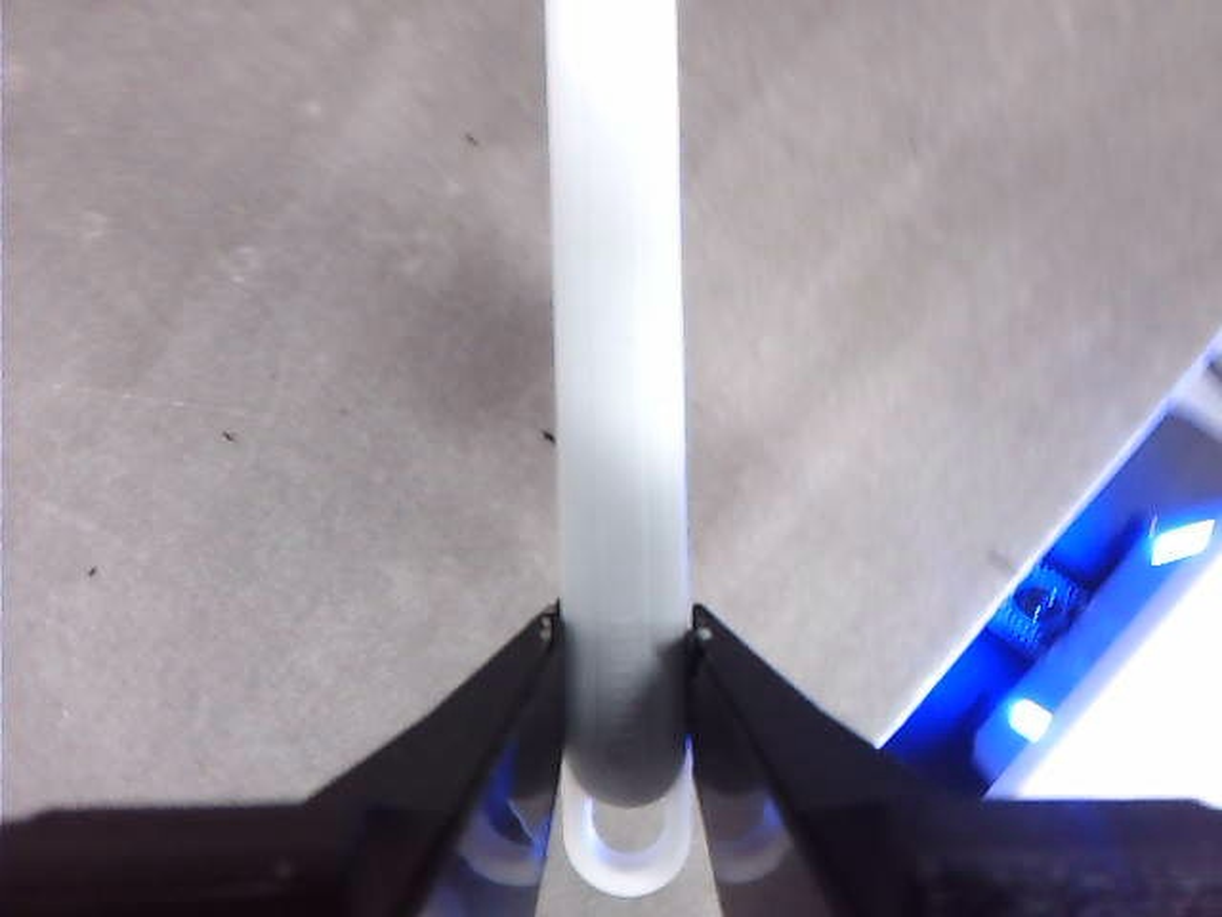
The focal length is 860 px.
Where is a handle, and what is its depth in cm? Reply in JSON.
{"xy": [617, 344], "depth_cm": 11.2}
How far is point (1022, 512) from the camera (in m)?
0.28
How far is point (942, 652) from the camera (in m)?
0.28
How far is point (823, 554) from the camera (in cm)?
29.0
